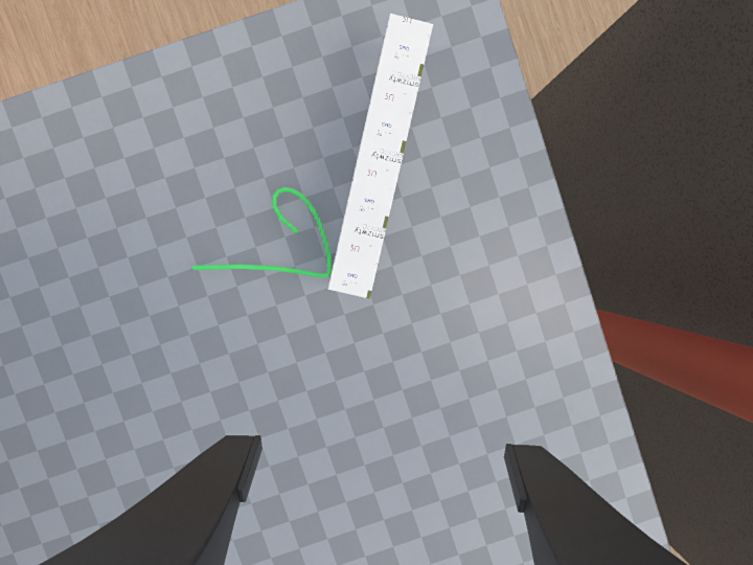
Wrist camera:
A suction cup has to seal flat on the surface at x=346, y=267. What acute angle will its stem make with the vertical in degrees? roughly 0 deg
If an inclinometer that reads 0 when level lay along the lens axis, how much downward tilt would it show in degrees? roughly 86 deg
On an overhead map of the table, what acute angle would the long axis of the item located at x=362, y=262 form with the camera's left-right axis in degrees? roughly 77 deg
